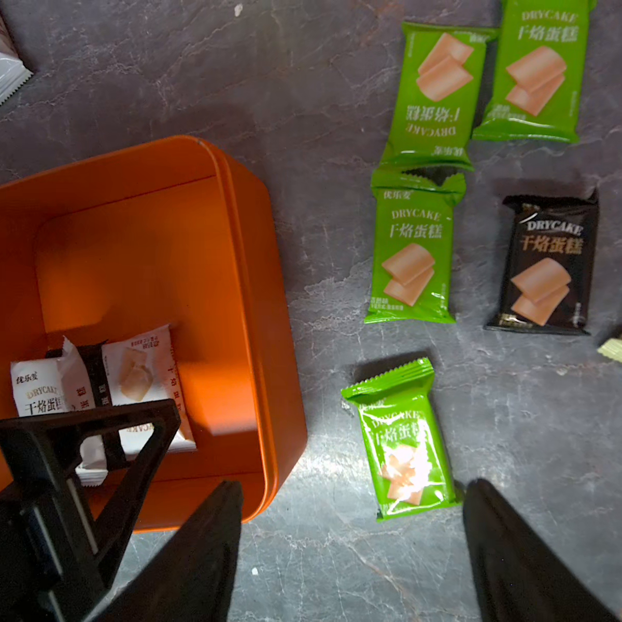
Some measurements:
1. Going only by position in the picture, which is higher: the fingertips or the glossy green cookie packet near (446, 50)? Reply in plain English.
In the picture, the glossy green cookie packet near (446, 50) appears higher than the fingertips.
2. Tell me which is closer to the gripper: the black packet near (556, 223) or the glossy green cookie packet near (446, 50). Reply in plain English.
Go with the black packet.
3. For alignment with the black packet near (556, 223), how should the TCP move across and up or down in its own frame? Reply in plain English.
Move the gripper 106 mm right and 42 mm up.
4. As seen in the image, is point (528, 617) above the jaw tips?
No.
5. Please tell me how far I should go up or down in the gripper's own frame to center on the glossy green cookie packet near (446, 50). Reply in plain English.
You'd move 118 mm up.
